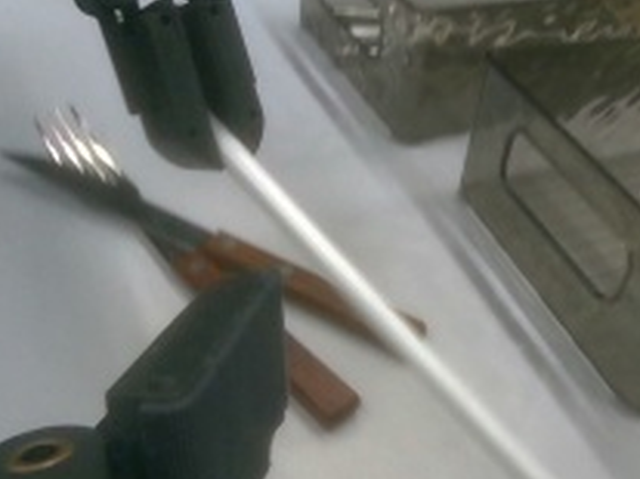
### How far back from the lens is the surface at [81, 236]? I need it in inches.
About 11.9 inches from the camera.

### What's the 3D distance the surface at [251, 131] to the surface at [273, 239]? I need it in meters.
About 0.121 meters.

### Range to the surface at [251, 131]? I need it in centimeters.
Close to 18.9 centimeters.

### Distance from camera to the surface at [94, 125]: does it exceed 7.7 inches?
yes

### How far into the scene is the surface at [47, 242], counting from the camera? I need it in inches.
Somewhere near 11.7 inches.

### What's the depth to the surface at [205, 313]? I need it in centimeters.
Roughly 8.4 centimeters from the viewpoint.

